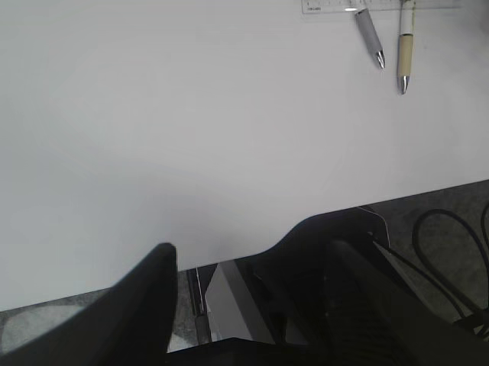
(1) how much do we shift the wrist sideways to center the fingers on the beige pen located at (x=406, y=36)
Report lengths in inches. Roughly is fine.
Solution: right 6 inches
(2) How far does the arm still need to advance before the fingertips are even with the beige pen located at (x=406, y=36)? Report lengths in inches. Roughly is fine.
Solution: roughly 11 inches
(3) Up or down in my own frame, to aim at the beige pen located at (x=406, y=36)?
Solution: up
